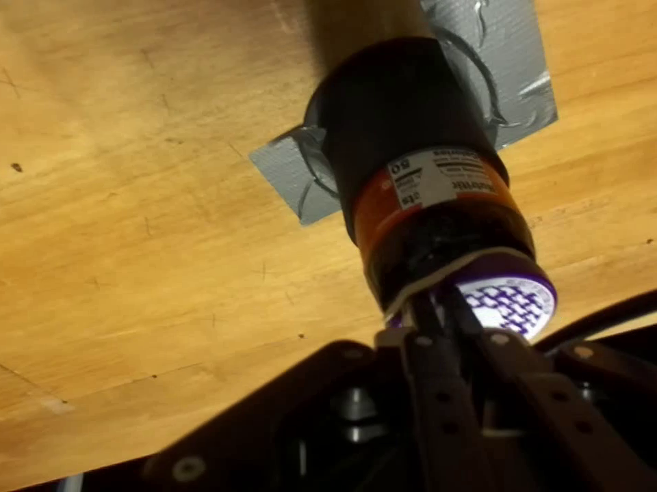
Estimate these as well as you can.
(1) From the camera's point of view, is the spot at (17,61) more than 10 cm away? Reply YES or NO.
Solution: YES.
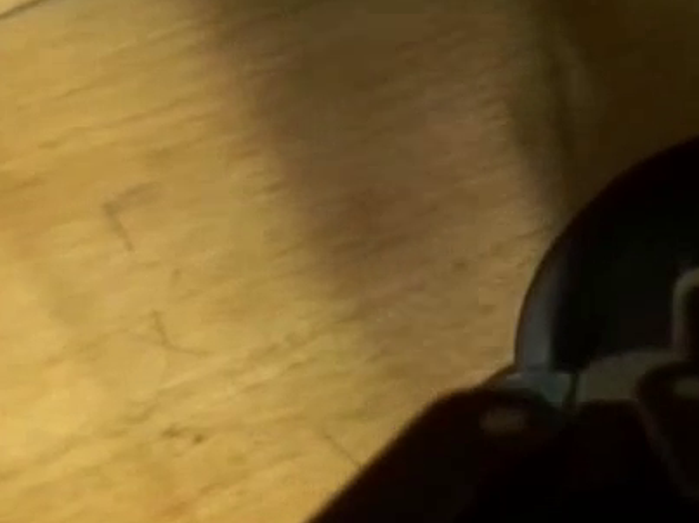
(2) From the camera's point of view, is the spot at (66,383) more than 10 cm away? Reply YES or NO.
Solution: YES.
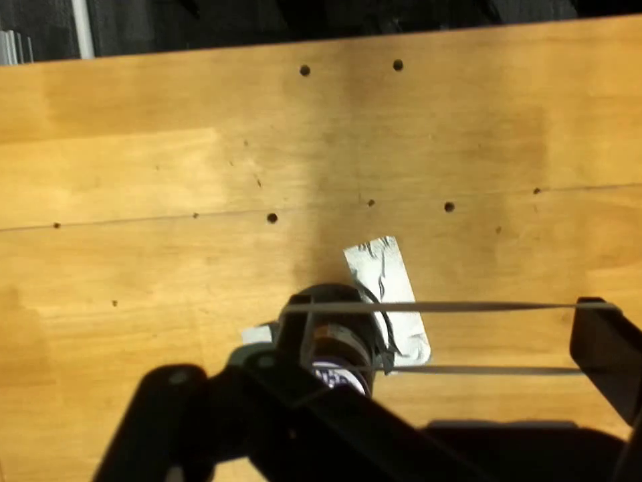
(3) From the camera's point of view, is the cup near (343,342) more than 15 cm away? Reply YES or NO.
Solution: YES.
